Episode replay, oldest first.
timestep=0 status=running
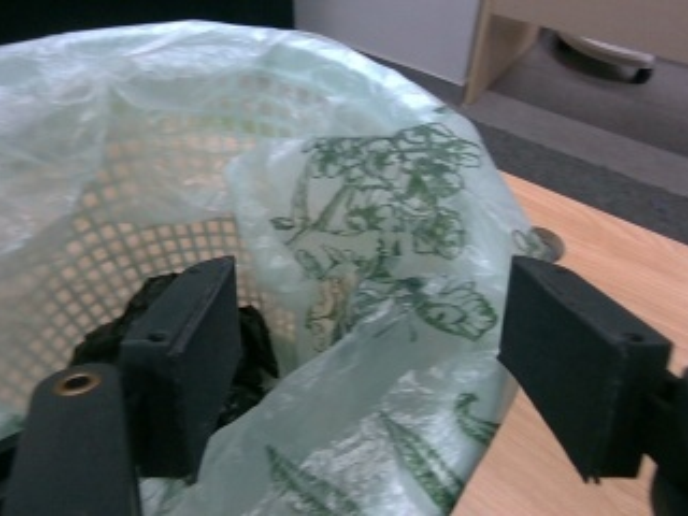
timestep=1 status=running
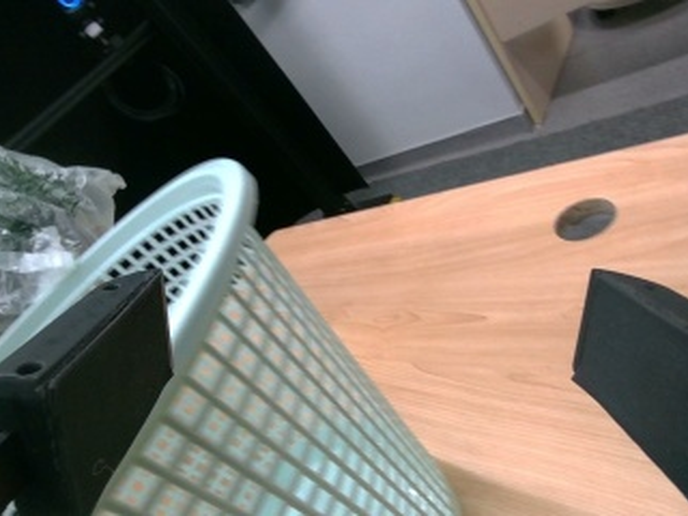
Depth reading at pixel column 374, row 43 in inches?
65.5 inches
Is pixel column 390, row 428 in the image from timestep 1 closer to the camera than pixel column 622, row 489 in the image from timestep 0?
yes
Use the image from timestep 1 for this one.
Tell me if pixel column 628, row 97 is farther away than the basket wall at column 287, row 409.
yes
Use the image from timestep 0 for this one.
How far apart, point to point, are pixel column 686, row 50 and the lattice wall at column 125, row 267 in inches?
61.6 inches
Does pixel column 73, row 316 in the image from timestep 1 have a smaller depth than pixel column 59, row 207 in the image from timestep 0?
yes
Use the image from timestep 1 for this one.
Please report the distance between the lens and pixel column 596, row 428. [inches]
11.4 inches
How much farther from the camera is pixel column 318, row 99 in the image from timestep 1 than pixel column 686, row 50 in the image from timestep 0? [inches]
25.7 inches
